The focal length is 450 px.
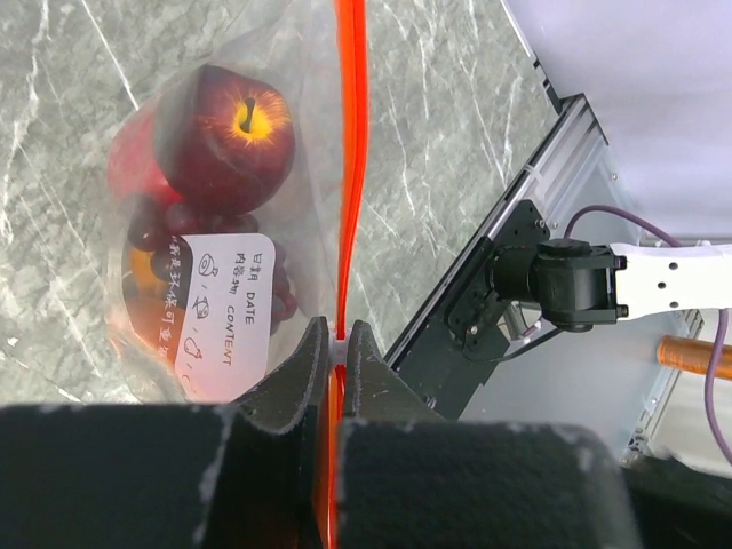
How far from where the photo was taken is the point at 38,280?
306 millimetres

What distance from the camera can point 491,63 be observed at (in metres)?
0.528

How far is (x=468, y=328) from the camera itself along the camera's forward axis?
0.519m

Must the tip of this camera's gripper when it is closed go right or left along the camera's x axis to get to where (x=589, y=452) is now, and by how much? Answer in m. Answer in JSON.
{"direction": "right", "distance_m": 0.022}

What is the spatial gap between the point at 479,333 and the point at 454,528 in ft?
1.713

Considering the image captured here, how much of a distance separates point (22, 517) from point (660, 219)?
852 mm

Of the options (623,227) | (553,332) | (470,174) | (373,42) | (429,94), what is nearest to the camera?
(373,42)

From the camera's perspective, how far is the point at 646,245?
0.740m

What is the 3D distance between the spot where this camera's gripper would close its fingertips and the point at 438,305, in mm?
364

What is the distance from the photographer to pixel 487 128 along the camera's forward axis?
53.1 centimetres

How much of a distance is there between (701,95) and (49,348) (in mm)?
718

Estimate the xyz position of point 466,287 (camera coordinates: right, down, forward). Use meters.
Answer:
(0.117, 0.012, 0.515)

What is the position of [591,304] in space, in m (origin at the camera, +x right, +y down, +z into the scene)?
(0.214, 0.026, 0.418)

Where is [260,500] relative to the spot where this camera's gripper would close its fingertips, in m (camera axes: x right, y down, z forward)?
(-0.006, 0.007, -0.100)

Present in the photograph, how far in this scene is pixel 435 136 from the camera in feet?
1.601

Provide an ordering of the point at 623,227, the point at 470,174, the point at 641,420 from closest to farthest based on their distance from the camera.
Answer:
1. the point at 470,174
2. the point at 623,227
3. the point at 641,420

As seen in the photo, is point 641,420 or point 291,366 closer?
point 291,366

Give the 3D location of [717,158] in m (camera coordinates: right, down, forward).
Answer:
(0.465, -0.156, 0.582)

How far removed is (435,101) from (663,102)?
317 millimetres

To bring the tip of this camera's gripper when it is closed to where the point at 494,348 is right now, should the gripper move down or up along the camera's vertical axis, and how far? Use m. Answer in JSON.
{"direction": "down", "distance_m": 0.070}

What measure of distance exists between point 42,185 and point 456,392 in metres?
0.443

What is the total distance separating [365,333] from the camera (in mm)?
128

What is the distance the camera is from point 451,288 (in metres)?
0.509

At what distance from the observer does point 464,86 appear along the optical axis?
1.665 ft

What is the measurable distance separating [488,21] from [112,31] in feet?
1.327

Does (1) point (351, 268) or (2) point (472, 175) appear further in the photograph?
(2) point (472, 175)

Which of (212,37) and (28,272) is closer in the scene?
(28,272)
